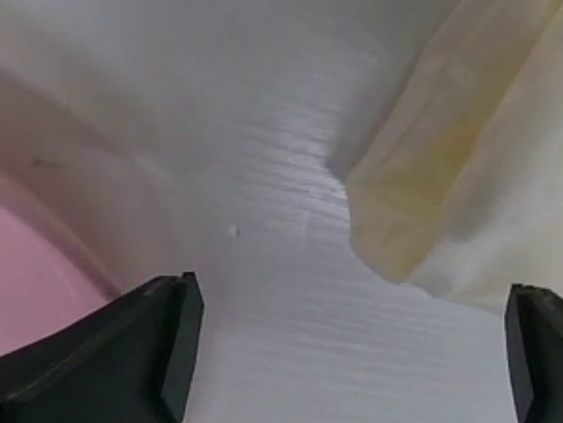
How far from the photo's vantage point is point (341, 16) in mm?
154

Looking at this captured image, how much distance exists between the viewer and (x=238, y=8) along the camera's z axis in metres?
0.151

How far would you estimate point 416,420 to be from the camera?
0.235 meters

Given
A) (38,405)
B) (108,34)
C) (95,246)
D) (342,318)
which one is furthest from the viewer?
(342,318)

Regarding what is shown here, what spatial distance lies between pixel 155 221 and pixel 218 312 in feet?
0.108

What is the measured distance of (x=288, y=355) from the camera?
21.0cm

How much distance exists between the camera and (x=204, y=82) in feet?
0.522

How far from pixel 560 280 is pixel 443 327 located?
36mm

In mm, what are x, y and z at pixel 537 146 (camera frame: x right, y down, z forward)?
(63, -16, 177)

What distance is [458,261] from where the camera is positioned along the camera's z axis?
0.646ft

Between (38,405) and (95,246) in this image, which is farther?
(95,246)

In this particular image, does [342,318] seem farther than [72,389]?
Yes

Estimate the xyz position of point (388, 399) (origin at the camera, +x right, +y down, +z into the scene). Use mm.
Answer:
(33, 58, 227)

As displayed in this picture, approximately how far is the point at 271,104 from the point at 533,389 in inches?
3.18

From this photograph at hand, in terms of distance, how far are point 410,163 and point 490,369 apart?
8.4 centimetres

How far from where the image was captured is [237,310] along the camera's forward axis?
0.198 m

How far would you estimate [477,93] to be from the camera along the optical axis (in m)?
0.167

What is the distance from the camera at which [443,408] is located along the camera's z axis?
9.20 inches

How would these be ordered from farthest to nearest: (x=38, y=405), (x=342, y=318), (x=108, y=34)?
(x=342, y=318) > (x=108, y=34) > (x=38, y=405)

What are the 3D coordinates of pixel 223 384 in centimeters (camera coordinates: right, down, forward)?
(-1.6, 4.9, 21.3)

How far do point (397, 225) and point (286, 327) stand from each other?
0.140 ft

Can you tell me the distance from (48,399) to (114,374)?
2.2 cm
